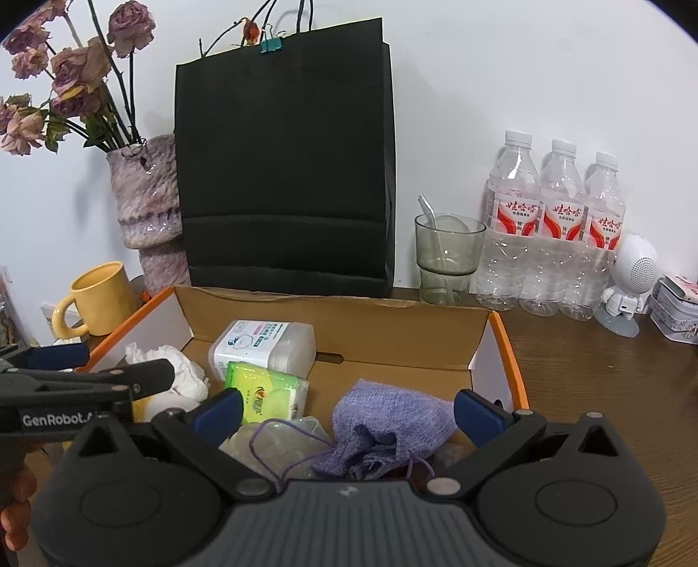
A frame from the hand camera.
### Estimate depth: the point at (430, 271).
[1] 0.17 m
[2] 0.79 m
[3] 1.68 m
[4] 0.37 m
4

### How far is the point at (357, 342) located from the point at (601, 353)?
[1] 0.53 m
[2] 0.30 m
[3] 0.17 m
[4] 0.10 m
2

### Estimate the true distance between the point at (430, 271) and the point at (365, 128).
[1] 0.12 m
[2] 0.18 m
[3] 0.08 m
2

### Depth-wise, which is further back, the point at (492, 137) or the point at (87, 222)?
[1] the point at (492, 137)
[2] the point at (87, 222)
2

### Where along the depth axis is the point at (357, 342), counting from the camera?
[1] 0.30 m
[2] 0.16 m
[3] 0.55 m
[4] 1.02 m
1

### How far are the point at (87, 222) and the point at (277, 185) from each other?
[1] 0.34 m
[2] 0.97 m
[3] 0.57 m
[4] 0.20 m
3

### Which is farther away in this picture, the point at (365, 128) or the point at (601, 353)?
[1] the point at (365, 128)
[2] the point at (601, 353)
2

### If I'm looking through this camera, how far away is the point at (277, 185)?
[1] 0.50 m
[2] 0.31 m
2

